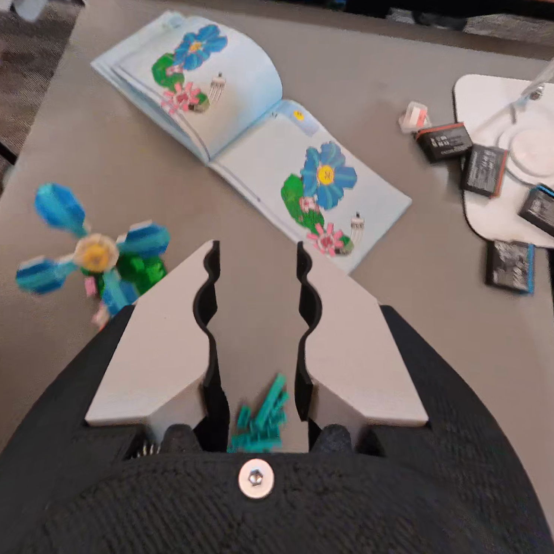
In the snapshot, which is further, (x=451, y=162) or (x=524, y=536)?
(x=451, y=162)

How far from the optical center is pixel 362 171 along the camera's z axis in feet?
1.12

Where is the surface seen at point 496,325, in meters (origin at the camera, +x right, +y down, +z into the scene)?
(0.217, 0.048, 0.315)

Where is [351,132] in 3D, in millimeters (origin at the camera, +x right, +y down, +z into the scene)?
(85, -169, 354)

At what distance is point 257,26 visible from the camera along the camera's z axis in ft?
1.24

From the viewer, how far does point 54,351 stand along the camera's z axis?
261 mm

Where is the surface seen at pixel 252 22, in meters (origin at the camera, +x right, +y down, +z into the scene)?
(-0.034, -0.330, 0.381)

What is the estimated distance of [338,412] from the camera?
6.8 centimetres

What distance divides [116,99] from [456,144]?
0.39 metres

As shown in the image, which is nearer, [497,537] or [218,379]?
[497,537]

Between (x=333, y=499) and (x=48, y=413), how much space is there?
0.06 m

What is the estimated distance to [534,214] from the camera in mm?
335

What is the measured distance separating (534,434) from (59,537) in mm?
379

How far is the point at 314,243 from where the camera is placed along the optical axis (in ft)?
1.03

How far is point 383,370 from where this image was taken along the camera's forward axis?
75 mm

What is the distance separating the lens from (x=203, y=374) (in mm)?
72

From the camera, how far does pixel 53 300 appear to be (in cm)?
27.2

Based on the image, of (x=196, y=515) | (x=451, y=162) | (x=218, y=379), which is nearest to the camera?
(x=196, y=515)

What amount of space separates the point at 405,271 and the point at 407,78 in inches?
9.97

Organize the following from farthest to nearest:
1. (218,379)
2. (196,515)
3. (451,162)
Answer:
(451,162), (218,379), (196,515)

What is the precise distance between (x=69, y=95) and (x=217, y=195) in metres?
0.21

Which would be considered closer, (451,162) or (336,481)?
(336,481)

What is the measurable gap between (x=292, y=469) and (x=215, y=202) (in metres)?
0.29
